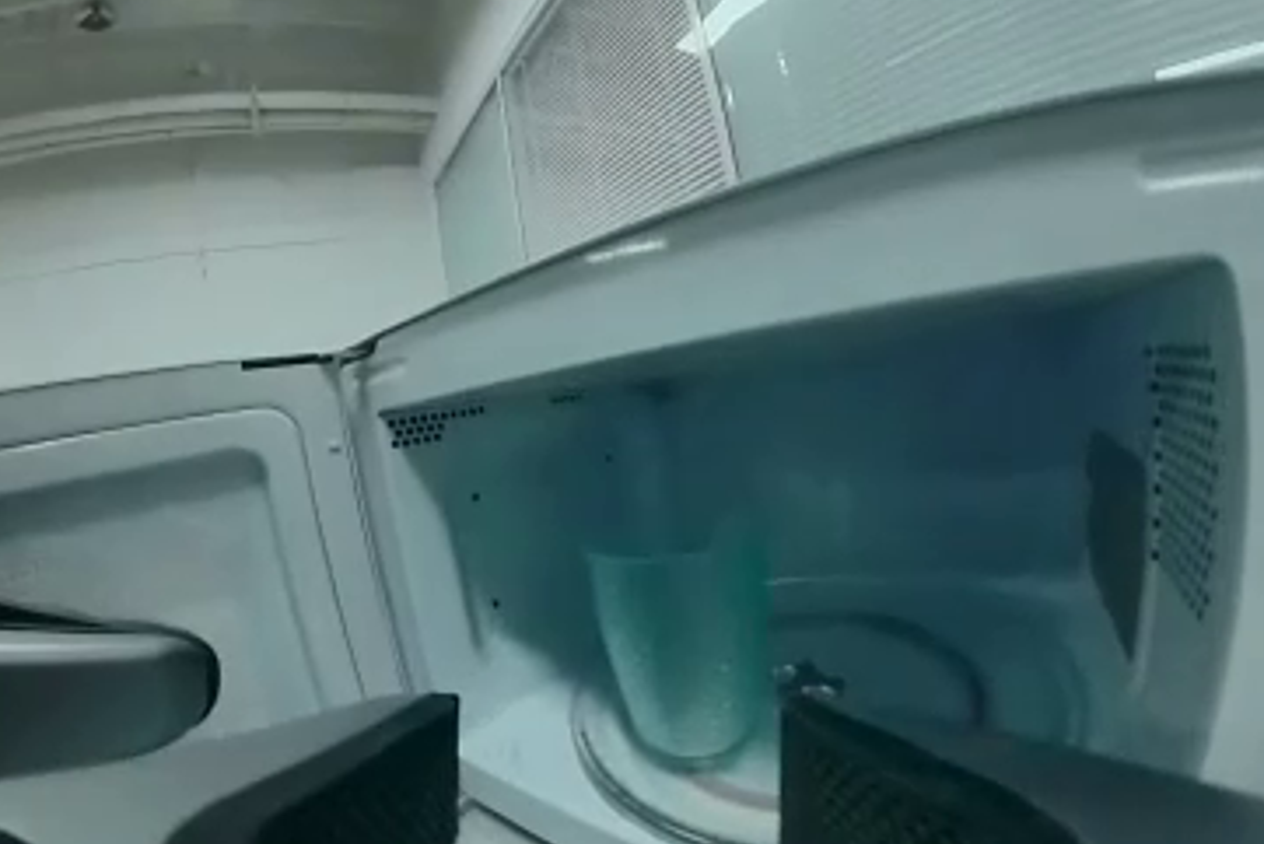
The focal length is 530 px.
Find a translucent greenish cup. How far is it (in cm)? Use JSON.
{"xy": [684, 649], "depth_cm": 19.5}
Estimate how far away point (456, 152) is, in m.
2.454
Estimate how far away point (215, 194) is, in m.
2.361
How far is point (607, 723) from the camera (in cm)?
24.7
